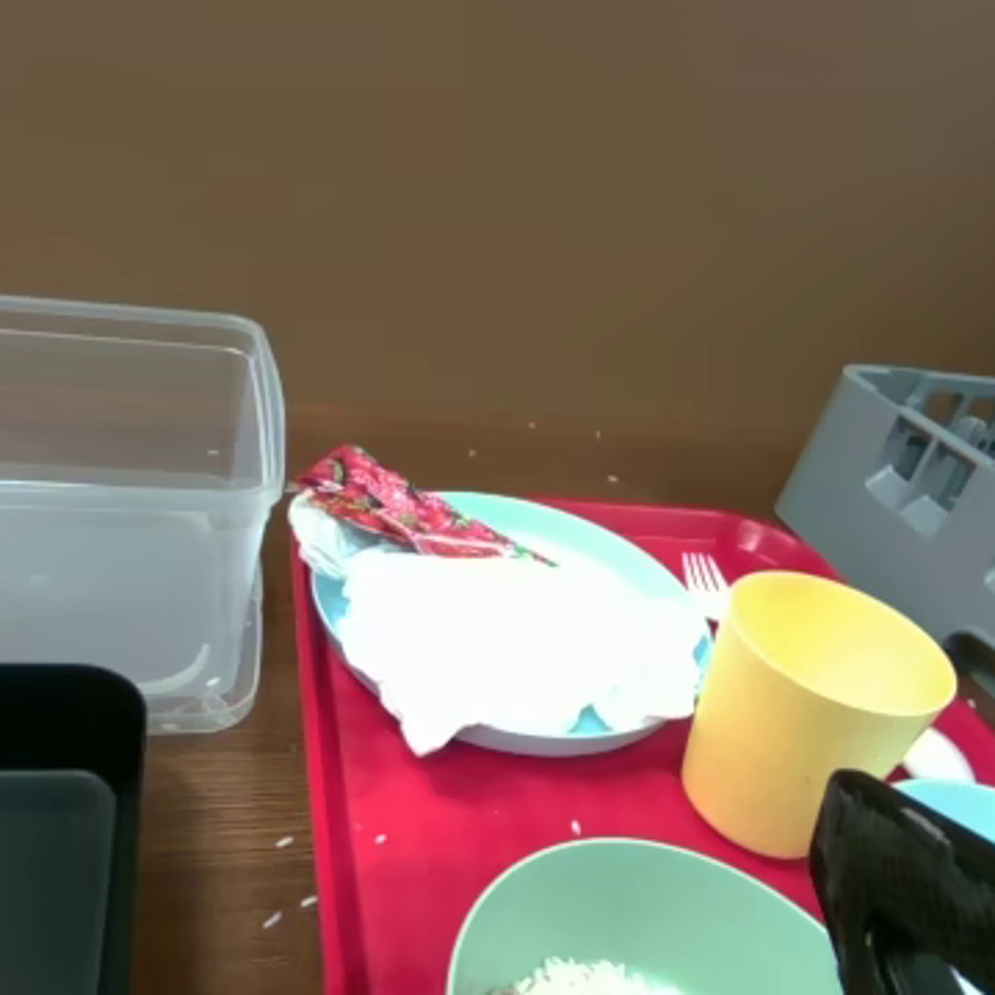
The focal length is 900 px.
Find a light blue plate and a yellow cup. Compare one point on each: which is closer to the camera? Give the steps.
Light blue plate: pixel (540, 526), depth: about 48.2 cm
Yellow cup: pixel (836, 719), depth: about 28.0 cm
Depths: 28.0 < 48.2
Answer: yellow cup
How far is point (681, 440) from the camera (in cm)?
66.7
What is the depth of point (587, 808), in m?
0.333
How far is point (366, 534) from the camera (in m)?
0.441
